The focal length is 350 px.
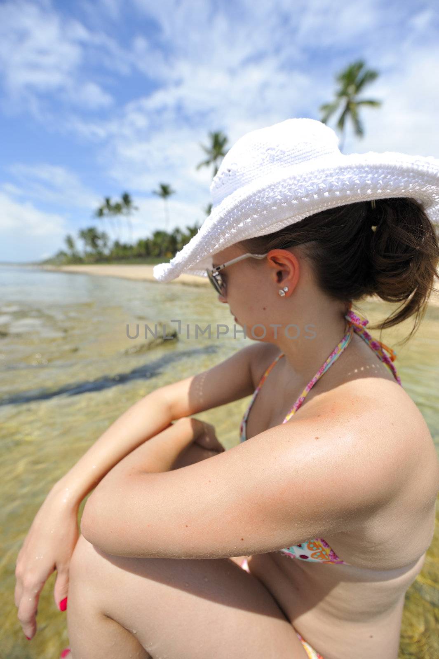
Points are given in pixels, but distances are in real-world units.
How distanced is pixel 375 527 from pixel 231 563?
60cm

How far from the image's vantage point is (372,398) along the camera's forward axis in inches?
33.9

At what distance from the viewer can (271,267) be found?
1133 mm

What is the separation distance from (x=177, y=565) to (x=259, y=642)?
31cm

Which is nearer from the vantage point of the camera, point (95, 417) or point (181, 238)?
point (95, 417)

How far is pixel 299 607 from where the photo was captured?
1.17 metres

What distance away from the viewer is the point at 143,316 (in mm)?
8336

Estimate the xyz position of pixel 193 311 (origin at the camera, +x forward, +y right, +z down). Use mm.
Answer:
(9484, -701, -484)

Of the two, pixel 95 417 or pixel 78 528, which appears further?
pixel 95 417

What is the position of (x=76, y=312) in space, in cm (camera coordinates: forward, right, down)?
(936, -382, -46)

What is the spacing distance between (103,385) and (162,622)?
3.05 meters

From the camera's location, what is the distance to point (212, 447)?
1657mm

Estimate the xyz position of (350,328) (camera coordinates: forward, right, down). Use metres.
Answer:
(1.18, 0.44, 0.00)

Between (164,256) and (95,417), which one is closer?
(95,417)

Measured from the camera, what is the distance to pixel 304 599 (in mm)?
1157

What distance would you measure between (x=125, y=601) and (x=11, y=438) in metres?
2.19

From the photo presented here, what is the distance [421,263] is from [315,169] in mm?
440

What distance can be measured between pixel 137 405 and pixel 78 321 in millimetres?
6727

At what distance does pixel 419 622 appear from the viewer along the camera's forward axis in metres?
1.49

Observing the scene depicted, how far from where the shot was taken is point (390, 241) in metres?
1.05

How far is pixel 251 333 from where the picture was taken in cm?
133

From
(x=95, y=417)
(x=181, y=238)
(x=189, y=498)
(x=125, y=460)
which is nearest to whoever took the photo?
(x=189, y=498)

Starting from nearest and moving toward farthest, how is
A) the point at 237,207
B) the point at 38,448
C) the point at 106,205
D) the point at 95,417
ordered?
the point at 237,207 < the point at 38,448 < the point at 95,417 < the point at 106,205
